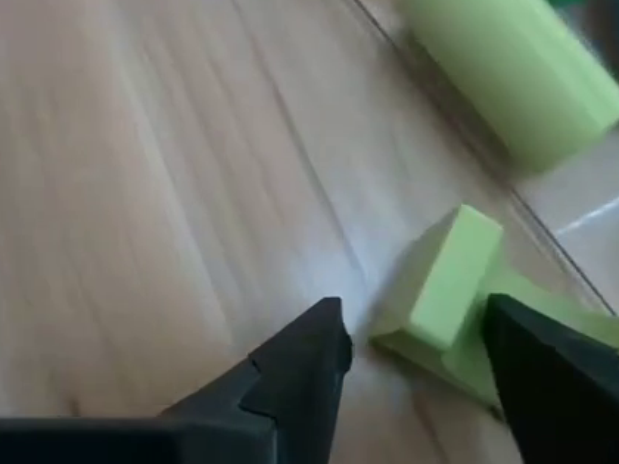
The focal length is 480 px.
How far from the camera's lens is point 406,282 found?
0.11 meters

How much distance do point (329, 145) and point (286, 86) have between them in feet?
0.07

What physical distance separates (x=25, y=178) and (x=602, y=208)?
15.2cm

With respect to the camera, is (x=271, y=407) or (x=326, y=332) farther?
(x=326, y=332)

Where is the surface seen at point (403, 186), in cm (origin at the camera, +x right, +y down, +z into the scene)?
(2.6, -1.2, 12.8)

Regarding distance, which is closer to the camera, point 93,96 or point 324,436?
point 324,436

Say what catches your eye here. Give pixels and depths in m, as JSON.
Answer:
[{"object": "light green block", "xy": [444, 282], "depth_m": 0.093}, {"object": "light green cylinder", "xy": [515, 67], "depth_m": 0.108}]

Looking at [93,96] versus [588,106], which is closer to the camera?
[588,106]

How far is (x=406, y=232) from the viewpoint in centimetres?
12.5

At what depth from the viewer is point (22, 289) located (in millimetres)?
113

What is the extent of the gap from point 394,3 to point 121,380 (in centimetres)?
12.7

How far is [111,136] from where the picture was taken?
125 mm

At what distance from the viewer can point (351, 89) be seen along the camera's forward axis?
136 mm

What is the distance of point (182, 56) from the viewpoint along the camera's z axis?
13.3 centimetres

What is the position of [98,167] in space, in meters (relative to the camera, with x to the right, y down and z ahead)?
(-0.050, -0.016, 0.122)

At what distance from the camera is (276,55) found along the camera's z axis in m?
0.14

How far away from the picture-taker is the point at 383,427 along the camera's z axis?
110 millimetres

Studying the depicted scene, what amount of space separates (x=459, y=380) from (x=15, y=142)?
118mm
